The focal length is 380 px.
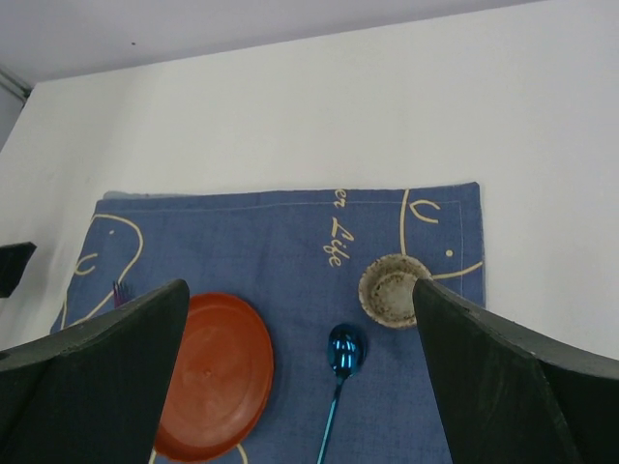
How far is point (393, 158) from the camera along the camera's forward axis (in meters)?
0.470

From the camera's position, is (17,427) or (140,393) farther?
(140,393)

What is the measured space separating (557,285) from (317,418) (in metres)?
0.265

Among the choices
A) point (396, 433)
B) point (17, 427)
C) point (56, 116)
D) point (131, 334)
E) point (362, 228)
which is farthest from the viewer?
point (56, 116)

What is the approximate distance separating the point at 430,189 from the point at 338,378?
0.232 m

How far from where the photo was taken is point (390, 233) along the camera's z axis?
0.426 metres

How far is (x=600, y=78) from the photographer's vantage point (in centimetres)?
43.6

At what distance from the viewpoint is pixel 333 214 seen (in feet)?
1.491

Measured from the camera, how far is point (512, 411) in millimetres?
80

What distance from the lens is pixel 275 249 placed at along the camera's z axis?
0.459 m

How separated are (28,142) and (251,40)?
47.2cm

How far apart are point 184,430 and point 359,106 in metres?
0.451

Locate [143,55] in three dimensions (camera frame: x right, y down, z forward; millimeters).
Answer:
(-312, -338, 706)

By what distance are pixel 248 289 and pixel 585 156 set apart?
1.316ft

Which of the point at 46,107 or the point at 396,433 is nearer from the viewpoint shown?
the point at 396,433

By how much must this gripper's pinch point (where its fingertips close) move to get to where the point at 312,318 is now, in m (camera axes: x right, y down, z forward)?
(0.007, 0.070, 0.263)

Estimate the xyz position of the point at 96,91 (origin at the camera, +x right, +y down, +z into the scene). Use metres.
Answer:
(-0.411, -0.278, 0.723)

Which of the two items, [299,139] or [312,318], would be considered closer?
[312,318]

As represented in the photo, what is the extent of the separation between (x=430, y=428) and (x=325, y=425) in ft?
0.322

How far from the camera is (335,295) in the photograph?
1.364 feet

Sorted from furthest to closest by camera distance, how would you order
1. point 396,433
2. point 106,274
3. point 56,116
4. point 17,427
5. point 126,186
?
point 56,116
point 126,186
point 106,274
point 396,433
point 17,427

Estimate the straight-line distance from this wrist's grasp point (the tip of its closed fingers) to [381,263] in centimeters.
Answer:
24.8

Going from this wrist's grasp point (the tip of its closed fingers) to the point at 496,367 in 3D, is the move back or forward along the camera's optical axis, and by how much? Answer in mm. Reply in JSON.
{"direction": "back", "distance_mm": 62}

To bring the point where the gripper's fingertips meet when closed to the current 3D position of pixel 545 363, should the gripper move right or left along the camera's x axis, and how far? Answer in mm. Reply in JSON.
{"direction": "right", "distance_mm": 49}

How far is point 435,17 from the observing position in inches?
21.86

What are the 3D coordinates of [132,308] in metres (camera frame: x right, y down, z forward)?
(-0.051, 0.021, 0.108)

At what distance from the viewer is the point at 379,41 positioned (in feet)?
1.848
